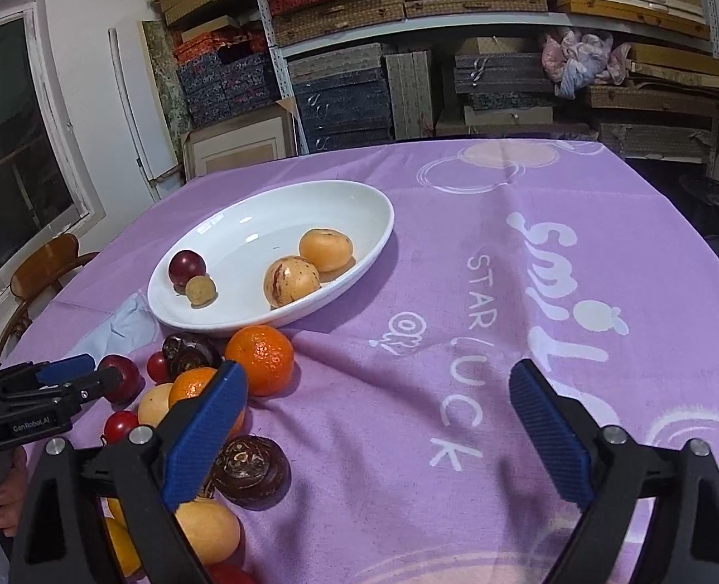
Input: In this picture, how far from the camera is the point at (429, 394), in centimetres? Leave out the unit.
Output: 18.5
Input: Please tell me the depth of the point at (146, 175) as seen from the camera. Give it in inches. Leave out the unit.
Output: 52.7
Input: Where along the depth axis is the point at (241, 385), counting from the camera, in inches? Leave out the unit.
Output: 4.3
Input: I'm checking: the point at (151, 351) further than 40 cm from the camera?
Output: no
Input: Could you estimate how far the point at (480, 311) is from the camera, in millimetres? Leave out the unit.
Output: 230
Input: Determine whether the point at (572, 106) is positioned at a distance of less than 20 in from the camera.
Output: no
